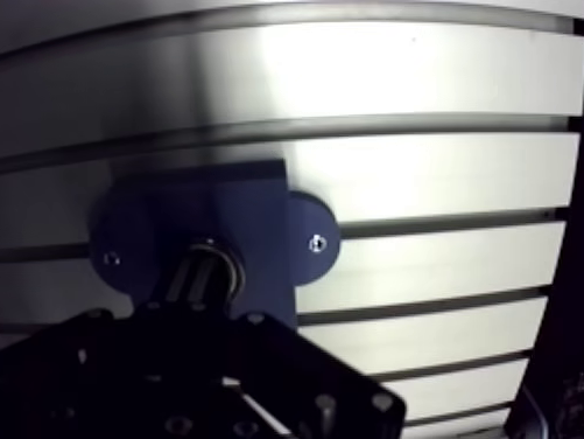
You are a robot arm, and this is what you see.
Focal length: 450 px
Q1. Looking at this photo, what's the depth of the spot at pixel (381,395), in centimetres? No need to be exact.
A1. About 10 centimetres

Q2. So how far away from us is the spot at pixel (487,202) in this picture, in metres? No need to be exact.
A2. About 0.21 metres

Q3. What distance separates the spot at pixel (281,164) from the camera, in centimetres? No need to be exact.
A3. About 19 centimetres

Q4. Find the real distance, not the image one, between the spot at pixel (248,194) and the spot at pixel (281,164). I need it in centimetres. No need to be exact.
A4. About 2 centimetres

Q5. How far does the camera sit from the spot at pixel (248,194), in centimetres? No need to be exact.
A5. About 17 centimetres

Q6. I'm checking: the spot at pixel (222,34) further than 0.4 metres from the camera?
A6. No

